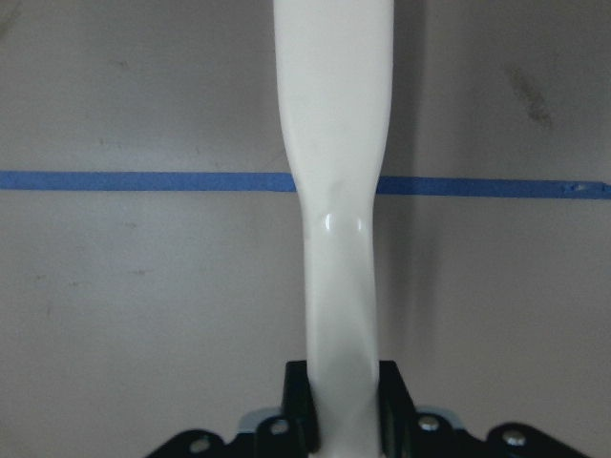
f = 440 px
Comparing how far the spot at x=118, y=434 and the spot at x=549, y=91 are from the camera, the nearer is the spot at x=549, y=91.
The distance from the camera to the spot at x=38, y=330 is ten inches.
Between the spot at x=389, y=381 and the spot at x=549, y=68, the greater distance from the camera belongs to the spot at x=549, y=68.
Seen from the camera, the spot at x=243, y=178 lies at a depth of nine inches.
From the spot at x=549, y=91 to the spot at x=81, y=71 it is nine inches.
